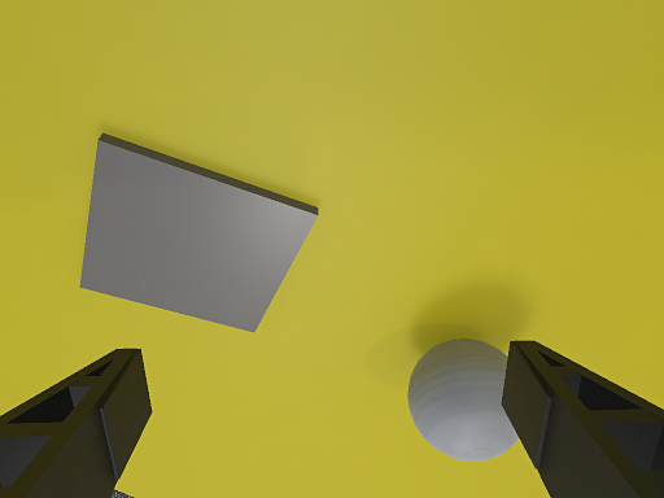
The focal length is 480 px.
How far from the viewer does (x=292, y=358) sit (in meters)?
0.273

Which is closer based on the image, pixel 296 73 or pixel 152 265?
pixel 296 73

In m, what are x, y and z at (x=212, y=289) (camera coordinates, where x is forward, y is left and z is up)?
(0.225, 0.056, -0.019)

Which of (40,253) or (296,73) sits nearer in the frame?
(296,73)

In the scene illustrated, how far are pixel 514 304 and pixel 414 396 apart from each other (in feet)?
0.223

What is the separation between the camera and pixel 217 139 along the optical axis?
0.177 meters

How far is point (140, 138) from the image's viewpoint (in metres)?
0.176

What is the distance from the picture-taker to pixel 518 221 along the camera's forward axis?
8.00 inches

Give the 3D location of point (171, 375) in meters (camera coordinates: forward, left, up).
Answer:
(0.285, 0.095, -0.075)

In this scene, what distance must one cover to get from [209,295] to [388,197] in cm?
9.8

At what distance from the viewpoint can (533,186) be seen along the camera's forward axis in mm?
191

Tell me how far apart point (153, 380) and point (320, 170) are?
0.183 m

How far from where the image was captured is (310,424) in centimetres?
32.6

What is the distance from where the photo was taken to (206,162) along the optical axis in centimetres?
18.4

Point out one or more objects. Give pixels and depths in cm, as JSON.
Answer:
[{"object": "ball", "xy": [462, 400], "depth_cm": 21.7}, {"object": "tile", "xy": [187, 236], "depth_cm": 20.3}]

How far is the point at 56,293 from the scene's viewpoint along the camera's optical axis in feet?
0.772

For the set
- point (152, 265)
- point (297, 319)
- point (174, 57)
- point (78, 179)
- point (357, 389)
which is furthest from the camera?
point (357, 389)

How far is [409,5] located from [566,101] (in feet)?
0.215
